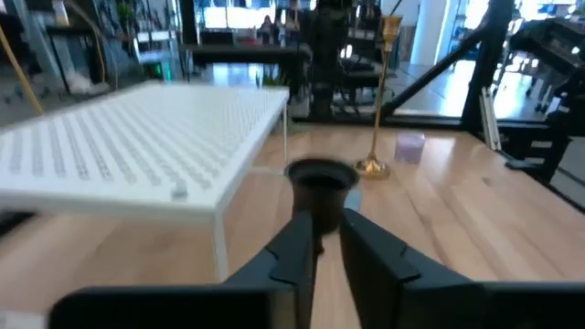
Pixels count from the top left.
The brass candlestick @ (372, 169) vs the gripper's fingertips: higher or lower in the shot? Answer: In the shot, the brass candlestick @ (372, 169) appears higher than the gripper's fingertips.
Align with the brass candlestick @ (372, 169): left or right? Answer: Right, as far as I can tell.
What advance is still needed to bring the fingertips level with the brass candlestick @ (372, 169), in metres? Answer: The brass candlestick @ (372, 169): 0.37 metres.
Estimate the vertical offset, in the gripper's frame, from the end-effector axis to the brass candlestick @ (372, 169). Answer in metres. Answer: Move 0.12 metres down.
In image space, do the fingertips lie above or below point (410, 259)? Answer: In the picture, the fingertips are above point (410, 259).
